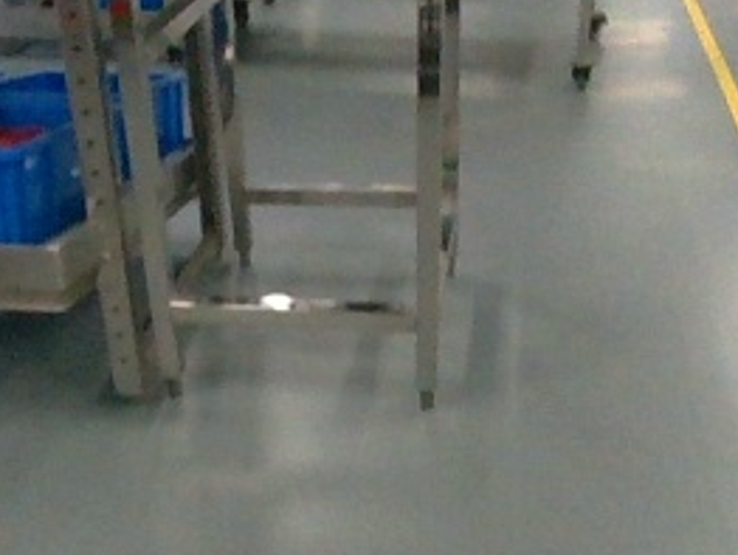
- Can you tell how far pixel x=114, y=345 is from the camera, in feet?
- 6.6 ft
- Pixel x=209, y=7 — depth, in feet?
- 7.3 ft
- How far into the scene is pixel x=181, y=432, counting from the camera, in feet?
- 6.5 ft
